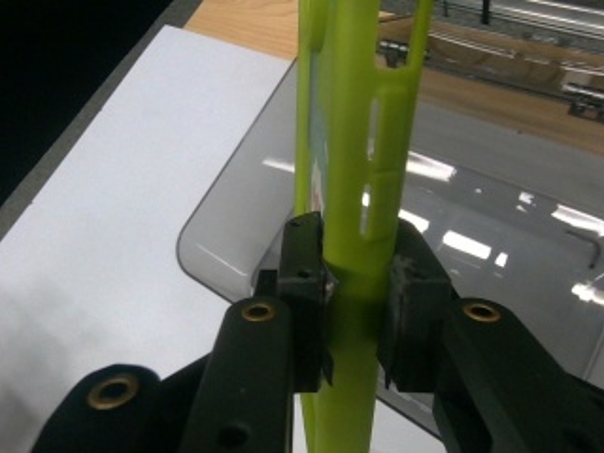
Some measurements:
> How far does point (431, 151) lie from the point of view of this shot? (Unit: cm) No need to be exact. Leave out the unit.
32
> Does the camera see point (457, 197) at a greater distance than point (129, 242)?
No
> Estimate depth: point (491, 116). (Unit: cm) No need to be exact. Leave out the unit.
31
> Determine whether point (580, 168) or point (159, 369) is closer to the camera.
point (580, 168)
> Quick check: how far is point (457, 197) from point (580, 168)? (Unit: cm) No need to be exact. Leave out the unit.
8
